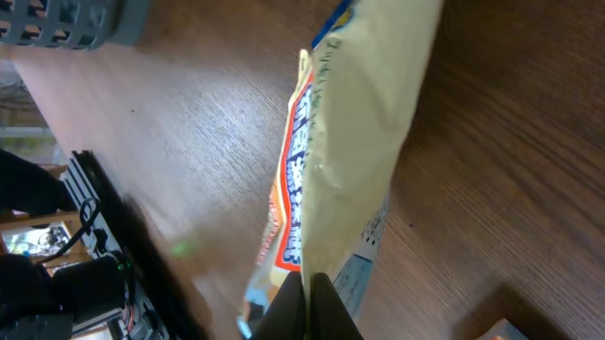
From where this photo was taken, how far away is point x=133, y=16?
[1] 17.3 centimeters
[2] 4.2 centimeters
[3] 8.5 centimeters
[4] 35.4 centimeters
4
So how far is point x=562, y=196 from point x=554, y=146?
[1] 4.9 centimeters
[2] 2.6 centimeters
2
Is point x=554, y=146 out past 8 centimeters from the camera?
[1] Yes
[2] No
1
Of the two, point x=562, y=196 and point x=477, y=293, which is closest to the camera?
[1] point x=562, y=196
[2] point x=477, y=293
1
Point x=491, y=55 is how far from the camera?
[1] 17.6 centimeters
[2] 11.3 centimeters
1
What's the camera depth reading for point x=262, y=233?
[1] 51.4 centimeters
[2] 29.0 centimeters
2
